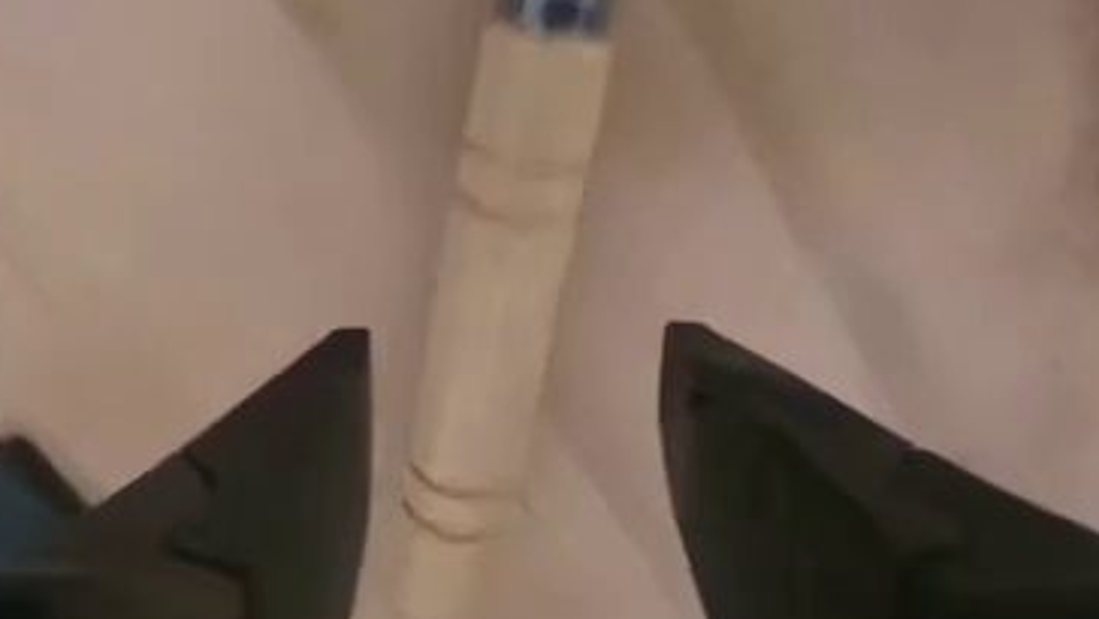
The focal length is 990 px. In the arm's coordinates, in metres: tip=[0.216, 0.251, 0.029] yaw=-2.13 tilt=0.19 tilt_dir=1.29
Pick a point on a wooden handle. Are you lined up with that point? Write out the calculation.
Wooden handle: at (541, 70)
Going straight down, the gripper lands at: (541, 275)
Gap right in the picture ≈ -0.001 m
Gap up in the picture ≈ 0.026 m
Picture right, in the arm's axes = (cos(yaw), sin(yaw)) = (cos(-2.13), sin(-2.13)) = (-0.531, -0.848)
Picture up, in the arm's axes = (-sin(yaw), cos(yaw)) = (0.848, -0.531)
Move = gap right × picture right + gap up × picture up = -0.001 × (-0.531, -0.848) + 0.026 × (0.848, -0.531) = (0.023, -0.013) m
Goal = tip + move = (0.216, 0.251) + (0.023, -0.013) = (0.239, 0.238) m
Length of the move = √(0.023² + (-0.013)²) = 0.026 m
Lined up (within 0.02 m)? 0.026 ≥ 0.02, so no
